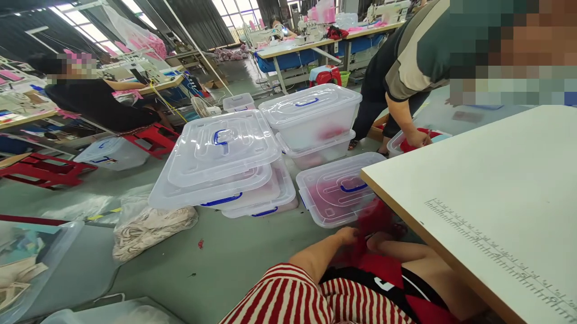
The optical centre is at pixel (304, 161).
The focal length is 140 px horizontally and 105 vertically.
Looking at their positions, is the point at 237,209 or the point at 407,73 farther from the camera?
the point at 237,209

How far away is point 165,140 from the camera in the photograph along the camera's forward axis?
68.65 inches

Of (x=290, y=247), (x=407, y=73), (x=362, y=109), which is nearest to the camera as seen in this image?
(x=407, y=73)

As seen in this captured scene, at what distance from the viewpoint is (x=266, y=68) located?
222.7cm

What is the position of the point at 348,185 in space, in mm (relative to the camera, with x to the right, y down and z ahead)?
(237, 174, 770)

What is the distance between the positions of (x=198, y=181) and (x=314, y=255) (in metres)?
0.454

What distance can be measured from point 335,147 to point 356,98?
1.681ft

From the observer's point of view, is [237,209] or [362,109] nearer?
[237,209]

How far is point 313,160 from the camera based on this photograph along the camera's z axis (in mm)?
1311

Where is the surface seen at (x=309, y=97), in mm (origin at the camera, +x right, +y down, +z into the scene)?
(34, -518, 879)

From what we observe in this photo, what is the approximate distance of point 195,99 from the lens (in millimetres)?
1556

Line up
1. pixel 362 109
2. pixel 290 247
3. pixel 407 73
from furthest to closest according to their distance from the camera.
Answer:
pixel 362 109 → pixel 290 247 → pixel 407 73

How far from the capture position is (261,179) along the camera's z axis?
487mm

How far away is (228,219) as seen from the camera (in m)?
1.084

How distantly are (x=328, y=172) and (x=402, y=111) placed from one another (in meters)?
0.504

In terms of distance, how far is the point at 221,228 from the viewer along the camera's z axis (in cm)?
104.6

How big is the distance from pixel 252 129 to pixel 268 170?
1.000 ft

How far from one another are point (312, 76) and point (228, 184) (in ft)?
6.833

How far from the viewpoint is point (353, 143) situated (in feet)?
4.620

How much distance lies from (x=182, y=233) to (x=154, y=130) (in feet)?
4.819

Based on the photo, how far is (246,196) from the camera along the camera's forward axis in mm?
722

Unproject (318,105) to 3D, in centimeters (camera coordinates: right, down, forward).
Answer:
(7.9, -41.2, 80.1)
